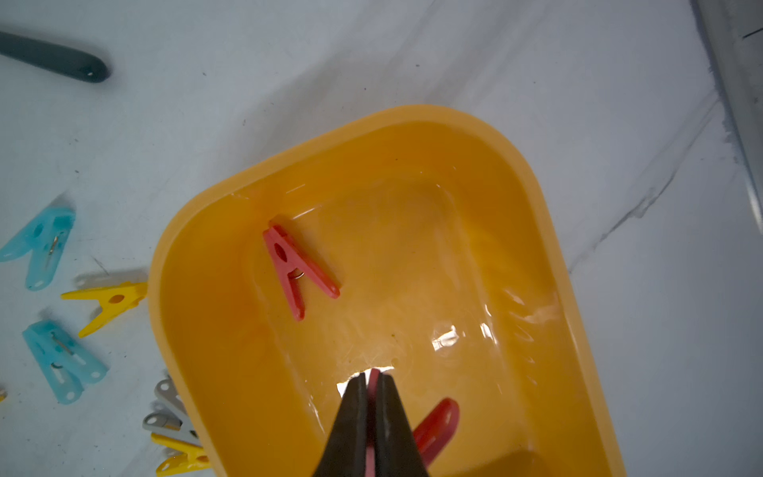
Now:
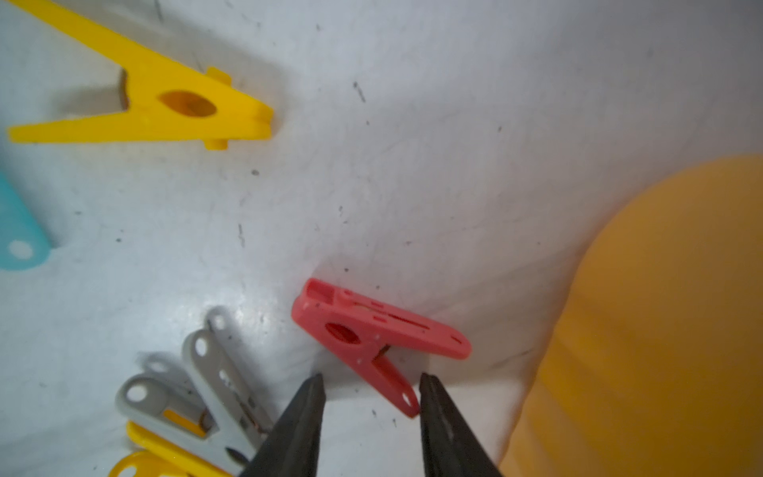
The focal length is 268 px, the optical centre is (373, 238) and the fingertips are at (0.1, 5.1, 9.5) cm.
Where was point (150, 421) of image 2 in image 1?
[158, 429]
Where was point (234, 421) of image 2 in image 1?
[187, 416]
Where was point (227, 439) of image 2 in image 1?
[188, 426]
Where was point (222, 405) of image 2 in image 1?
[180, 411]
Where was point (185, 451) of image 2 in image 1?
[174, 439]
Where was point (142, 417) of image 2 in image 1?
[155, 428]
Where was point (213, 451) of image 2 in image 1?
[184, 435]
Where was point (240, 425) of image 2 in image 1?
[189, 417]
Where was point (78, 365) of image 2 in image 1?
[131, 418]
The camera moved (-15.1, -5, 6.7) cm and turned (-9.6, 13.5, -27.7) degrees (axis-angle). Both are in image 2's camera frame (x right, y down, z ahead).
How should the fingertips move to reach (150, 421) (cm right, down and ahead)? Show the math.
Match in image 1: (158, 429)
Lens distortion: small
Corrected for the turn = (158, 429) rotated by (9.6, -13.5, 27.7) degrees = (-23, 256)
Parallax in x = -23 - 150 = -173 px
Pixels from centre = -23 - 373 = -396 px
Depth = (focal length × move right - pixels from centre × move ahead) / parallax = (268 × (-15.1) - (-396) × 6.7) / (-173) = (-4046.8 - (-2653.2)) / (-173) = -1393.6 / (-173) = 8.1 cm
Right of the camera ≈ -6.8 cm
Down from the camera ≈ 5.2 cm
Offset = (right, down, depth) - fingertips = (-6.8, 5.2, 8.1) - (0.1, 5.1, 9.5) = (-6.9, 0.1, -1.4) cm
Is that point where the fingertips would close? no
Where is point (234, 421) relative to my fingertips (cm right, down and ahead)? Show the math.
Match in image 1: (187, 416)
Lens distortion: small
Corrected for the turn = (187, 416) rotated by (9.6, -13.5, 27.7) degrees = (25, 257)
Parallax in x = 25 - 234 = -209 px
Pixels from centre = 25 - 373 = -348 px
Depth = (focal length × move right - pixels from centre × move ahead) / parallax = (268 × (-15.1) - (-348) × 6.7) / (-209) = (-4046.8 - (-2331.6)) / (-209) = -1715.2 / (-209) = 8.2 cm
Right of the camera ≈ -4.3 cm
Down from the camera ≈ 5.3 cm
Offset = (right, down, depth) - fingertips = (-4.3, 5.3, 8.2) - (0.1, 5.1, 9.5) = (-4.4, 0.2, -1.3) cm
Is that point where the fingertips would close? maybe
